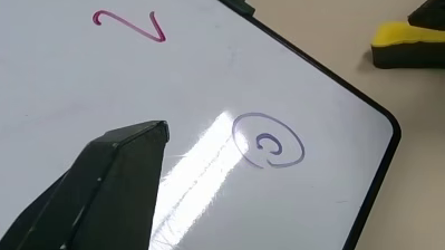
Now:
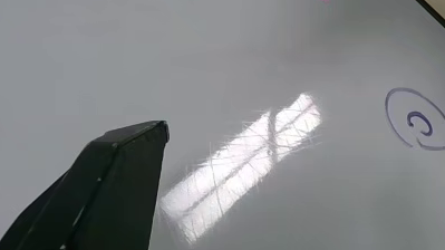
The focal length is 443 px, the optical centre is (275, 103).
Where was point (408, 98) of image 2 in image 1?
[256, 122]
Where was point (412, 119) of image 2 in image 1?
[260, 142]
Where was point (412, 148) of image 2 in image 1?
[262, 169]
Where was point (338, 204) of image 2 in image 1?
[190, 244]
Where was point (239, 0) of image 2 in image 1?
[68, 58]
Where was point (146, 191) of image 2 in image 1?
on the gripper
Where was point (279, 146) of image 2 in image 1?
hidden
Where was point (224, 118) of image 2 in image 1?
hidden
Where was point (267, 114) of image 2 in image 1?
hidden
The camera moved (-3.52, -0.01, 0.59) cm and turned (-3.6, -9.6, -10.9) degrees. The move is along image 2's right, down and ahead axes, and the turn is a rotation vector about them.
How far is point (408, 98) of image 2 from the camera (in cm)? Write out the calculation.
Same point in image 1: (256, 122)
Lens distortion: small
With the camera's turn undone = (256, 122) rotated by (3.6, 9.6, 10.9) degrees = (329, 97)
Parallax in x = 329 - 408 = -79 px
Pixels from centre = 329 - 275 = 54 px
Depth = (focal length × move right - pixels from centre × move ahead) / parallax = (443 × (-3.52) - 54 × 0.59) / (-79) = (-1559.36 - 31.86) / (-79) = -1591.22 / (-79) = 20.1 cm
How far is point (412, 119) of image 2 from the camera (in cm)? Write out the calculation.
Same point in image 1: (260, 142)
Lens distortion: small
With the camera's turn undone = (260, 142) rotated by (3.6, 9.6, 10.9) degrees = (330, 118)
Parallax in x = 330 - 412 = -82 px
Pixels from centre = 330 - 275 = 55 px
Depth = (focal length × move right - pixels from centre × move ahead) / parallax = (443 × (-3.52) - 55 × 0.59) / (-82) = (-1559.36 - 32.45) / (-82) = -1591.81 / (-82) = 19.4 cm
